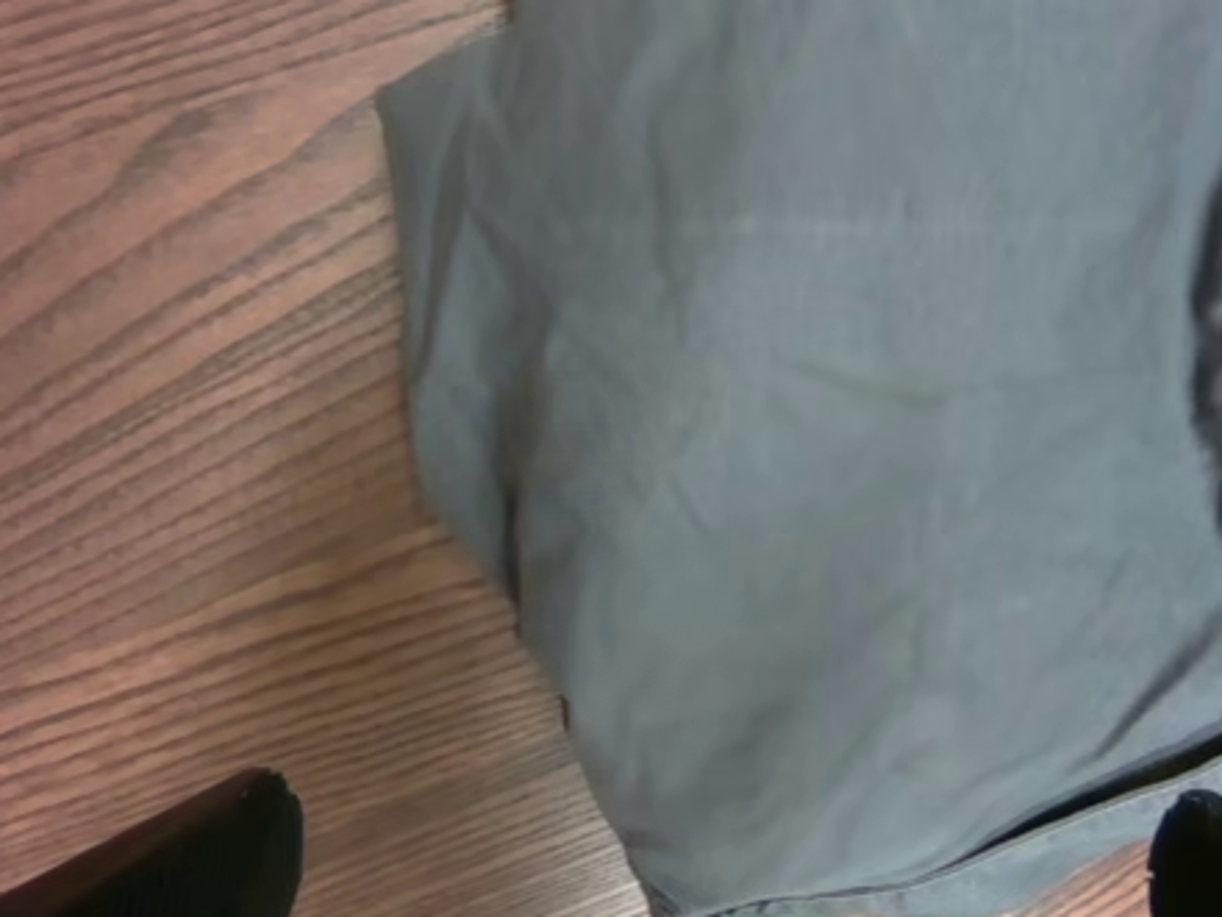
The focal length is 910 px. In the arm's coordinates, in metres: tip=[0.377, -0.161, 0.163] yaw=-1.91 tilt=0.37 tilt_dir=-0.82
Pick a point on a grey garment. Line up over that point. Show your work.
Grey garment: at (901, 509)
Spot straight below the gripper: (639, 575)
Error right in the picture ~ 0.065 m
Error up in the picture ~ 0.015 m
Picture right, in the arm's axes = (cos(yaw), sin(yaw)) = (cos(-1.91), sin(-1.91)) = (-0.333, -0.943)
Picture up, in the arm's axes = (-sin(yaw), cos(yaw)) = (0.943, -0.333)
Move = error right * picture right + error up * picture up = 0.065 * (-0.333, -0.943) + 0.015 * (0.943, -0.333) = (-0.008, -0.066) m
Goal = tip + move = (0.377, -0.161) + (-0.008, -0.066) = (0.369, -0.227) m
Length of the move = sqrt((-0.008)**2 + (-0.066)**2) = 0.066 m
Lined up to begin with (within 0.02 m)? 0.066 >= 0.02, so no
